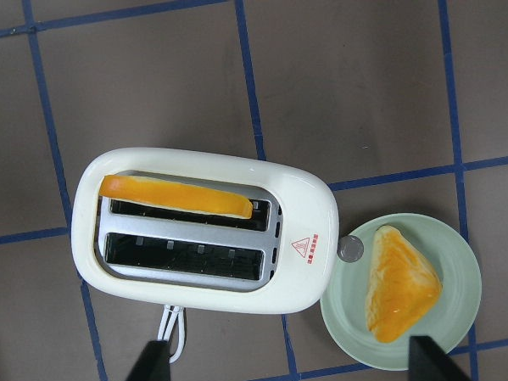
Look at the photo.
- Measure how far the white two-slot toaster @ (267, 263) is from the gripper's fingertips.
[A] 0.170 metres
[B] 0.350 metres
[C] 0.040 metres
[D] 0.082 metres
- [A]
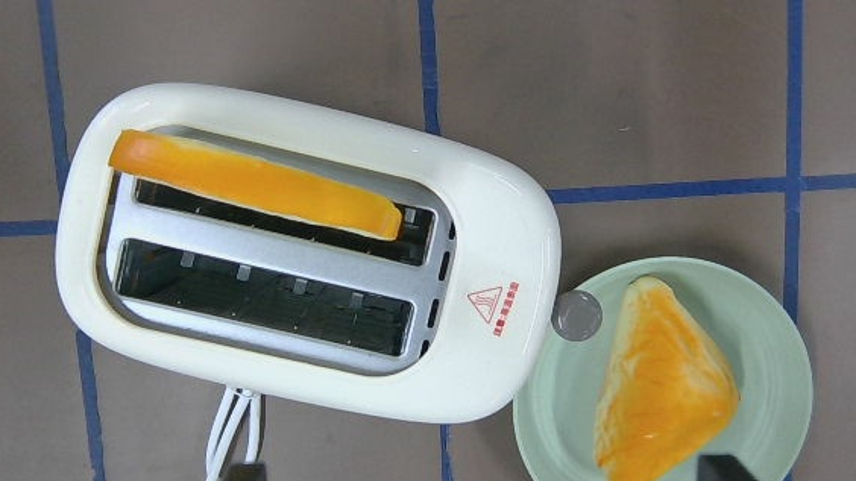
- Measure how far the white two-slot toaster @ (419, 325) is from the gripper's fingertips.
[A] 0.274 metres
[B] 0.155 metres
[C] 0.484 metres
[D] 0.856 metres
- [B]
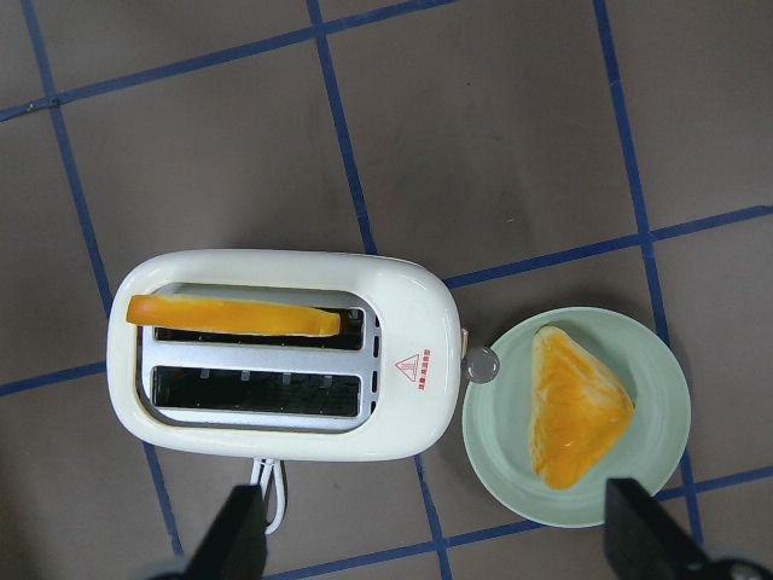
- Measure how far the white two-slot toaster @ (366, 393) is from the gripper's fingertips.
[A] 0.191 metres
[B] 0.099 metres
[C] 0.367 metres
- [A]
